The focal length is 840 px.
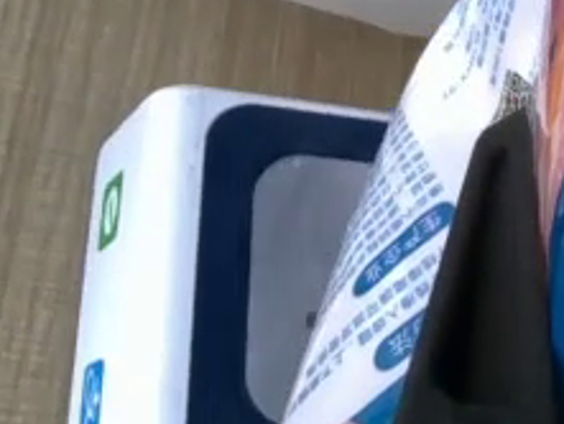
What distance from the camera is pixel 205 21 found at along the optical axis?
27.0 centimetres

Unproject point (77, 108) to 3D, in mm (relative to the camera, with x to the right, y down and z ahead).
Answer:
(-53, -29, 249)

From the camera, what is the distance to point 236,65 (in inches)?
10.64

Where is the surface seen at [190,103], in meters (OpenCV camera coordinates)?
(-0.019, -0.024, 0.197)

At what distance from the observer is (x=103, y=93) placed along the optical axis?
9.93 inches

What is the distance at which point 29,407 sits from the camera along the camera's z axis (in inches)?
8.80

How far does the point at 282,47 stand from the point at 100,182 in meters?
0.08

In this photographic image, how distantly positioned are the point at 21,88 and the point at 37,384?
0.08 meters

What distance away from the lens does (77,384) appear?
0.719 ft

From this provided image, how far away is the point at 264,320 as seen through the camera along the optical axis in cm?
18.5

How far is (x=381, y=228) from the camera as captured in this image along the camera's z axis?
139 mm

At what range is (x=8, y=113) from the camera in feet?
0.79

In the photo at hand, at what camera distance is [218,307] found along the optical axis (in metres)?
0.18

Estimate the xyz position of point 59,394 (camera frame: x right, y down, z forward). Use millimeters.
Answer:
(-52, 45, 226)

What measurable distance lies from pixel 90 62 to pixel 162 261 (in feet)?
0.30
